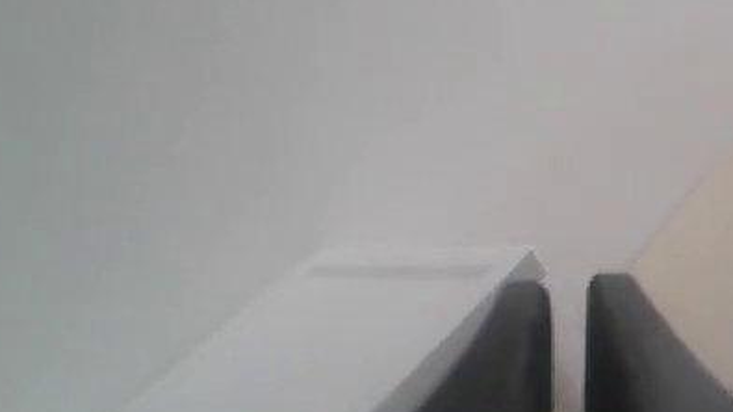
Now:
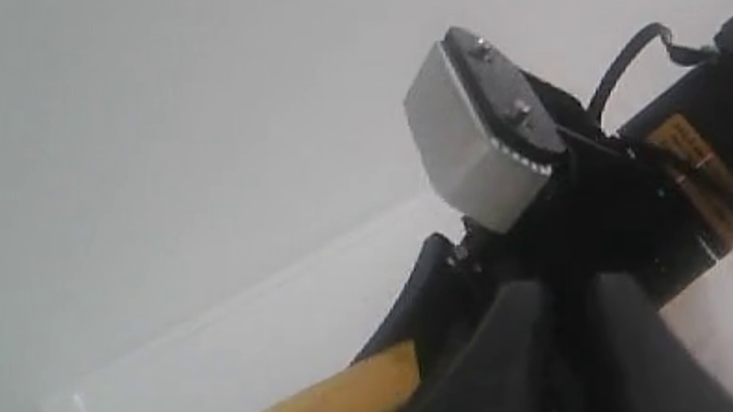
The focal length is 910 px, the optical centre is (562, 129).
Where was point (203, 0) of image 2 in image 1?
out of view
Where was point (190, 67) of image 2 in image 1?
out of view
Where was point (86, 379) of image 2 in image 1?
out of view
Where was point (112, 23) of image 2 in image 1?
out of view
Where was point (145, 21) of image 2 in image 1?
out of view
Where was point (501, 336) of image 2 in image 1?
on the gripper
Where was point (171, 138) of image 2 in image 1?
out of view
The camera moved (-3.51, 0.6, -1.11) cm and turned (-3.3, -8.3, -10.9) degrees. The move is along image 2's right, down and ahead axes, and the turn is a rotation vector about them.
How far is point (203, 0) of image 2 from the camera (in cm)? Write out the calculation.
In image 1: out of view, so can't triangulate
Estimated depth ~ 56.3 cm
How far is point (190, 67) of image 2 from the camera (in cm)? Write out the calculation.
In image 1: out of view, so can't triangulate
Estimated depth ~ 56.5 cm
